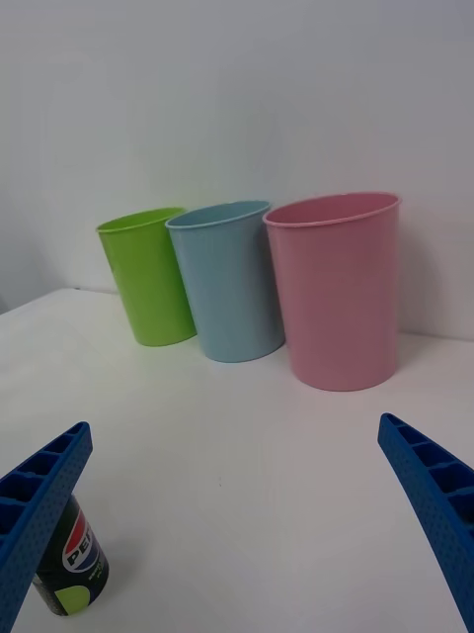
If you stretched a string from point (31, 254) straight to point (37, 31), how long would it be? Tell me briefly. Best guess: 643 millimetres.
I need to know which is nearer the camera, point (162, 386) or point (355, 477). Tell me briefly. Point (355, 477) is in front.
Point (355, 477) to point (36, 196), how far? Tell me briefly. Estimated: 1069 millimetres.
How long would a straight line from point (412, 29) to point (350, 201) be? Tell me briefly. roughly 196 millimetres
